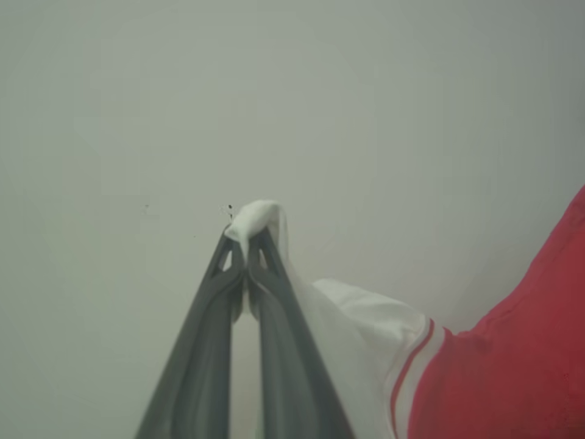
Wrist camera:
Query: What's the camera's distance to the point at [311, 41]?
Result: 0.378 m
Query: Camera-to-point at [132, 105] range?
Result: 0.342 m
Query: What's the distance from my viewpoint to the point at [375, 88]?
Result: 0.387 m
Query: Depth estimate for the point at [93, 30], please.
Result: 0.327 m
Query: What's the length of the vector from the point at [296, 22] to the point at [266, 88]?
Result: 0.097 m
